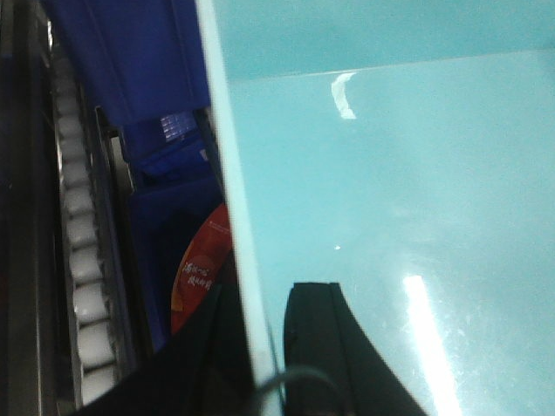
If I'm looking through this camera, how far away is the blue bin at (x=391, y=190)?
21.3 centimetres
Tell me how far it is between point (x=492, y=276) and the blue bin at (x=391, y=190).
6.0 centimetres
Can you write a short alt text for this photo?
A close-up of a pale teal surface with a raised edge, beside dark blue plastic, a red item and a line of white rollers.
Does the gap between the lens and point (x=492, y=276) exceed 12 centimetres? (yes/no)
Yes
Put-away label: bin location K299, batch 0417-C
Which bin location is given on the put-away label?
The bin location on the label is K299.
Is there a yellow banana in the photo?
No, there is no yellow banana in view.
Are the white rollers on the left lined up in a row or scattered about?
The white rollers are lined up in a row.
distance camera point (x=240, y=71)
22.3 centimetres
